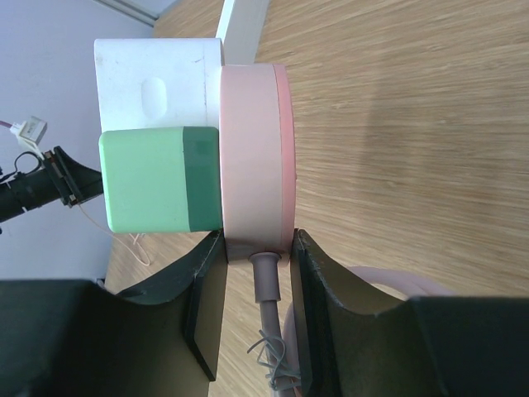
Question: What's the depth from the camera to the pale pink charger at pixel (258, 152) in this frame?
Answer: 4.7 in

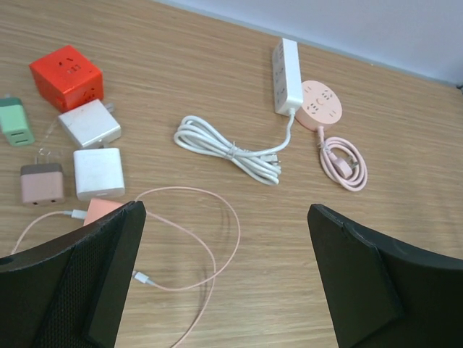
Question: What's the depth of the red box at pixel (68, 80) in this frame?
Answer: 13.5 in

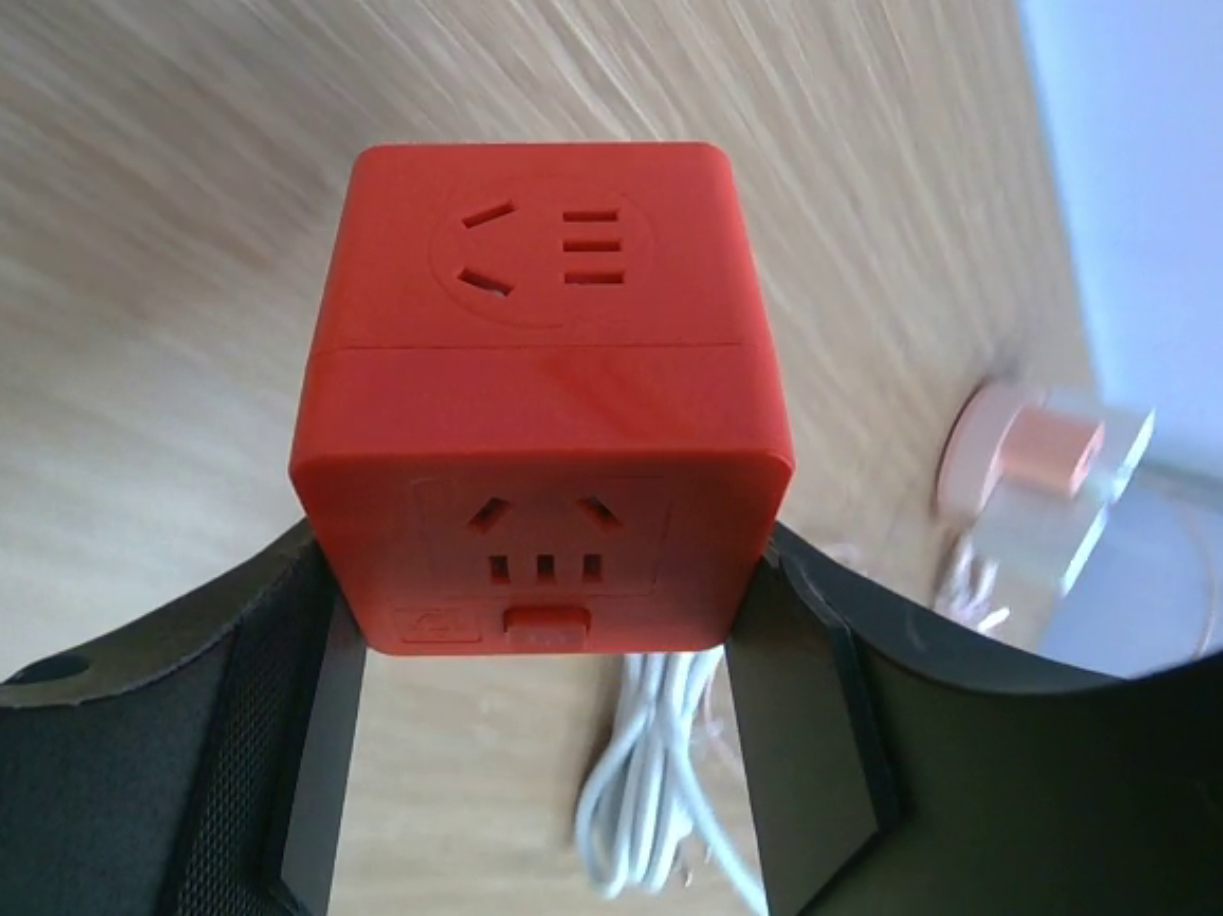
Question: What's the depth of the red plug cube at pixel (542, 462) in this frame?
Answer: 3.7 in

